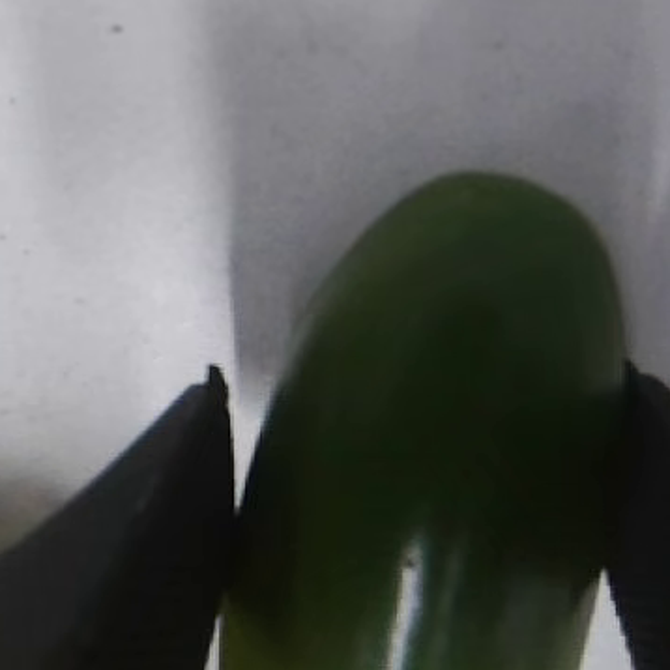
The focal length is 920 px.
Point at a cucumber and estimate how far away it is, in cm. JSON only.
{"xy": [412, 588], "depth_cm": 10.1}
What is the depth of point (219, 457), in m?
0.106
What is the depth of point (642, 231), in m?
0.122
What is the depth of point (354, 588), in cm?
10.2
